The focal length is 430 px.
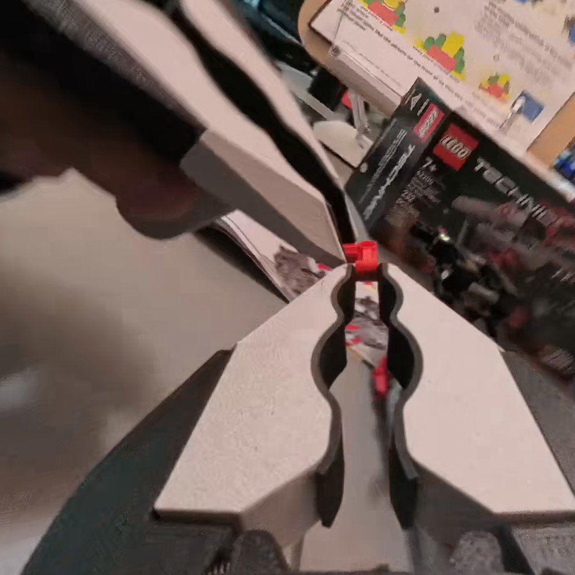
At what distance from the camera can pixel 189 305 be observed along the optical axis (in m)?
0.26

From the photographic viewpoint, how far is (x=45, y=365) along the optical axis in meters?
0.20

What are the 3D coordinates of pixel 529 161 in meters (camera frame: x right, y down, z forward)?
(0.214, -0.111, 0.351)

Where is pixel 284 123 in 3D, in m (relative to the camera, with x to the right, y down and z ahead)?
(0.001, -0.056, 0.154)

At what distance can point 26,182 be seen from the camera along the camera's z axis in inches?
7.40

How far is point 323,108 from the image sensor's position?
722mm

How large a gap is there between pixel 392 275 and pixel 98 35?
91 millimetres

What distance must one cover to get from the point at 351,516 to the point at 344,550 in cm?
1.6

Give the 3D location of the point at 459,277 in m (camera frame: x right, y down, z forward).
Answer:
(0.101, -0.006, 0.235)

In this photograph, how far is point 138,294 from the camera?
24.5 centimetres

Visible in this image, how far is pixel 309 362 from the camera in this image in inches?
3.59

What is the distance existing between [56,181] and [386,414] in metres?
0.24

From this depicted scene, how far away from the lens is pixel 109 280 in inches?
9.64

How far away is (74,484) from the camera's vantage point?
16.5cm

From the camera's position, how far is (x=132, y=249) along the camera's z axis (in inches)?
10.62
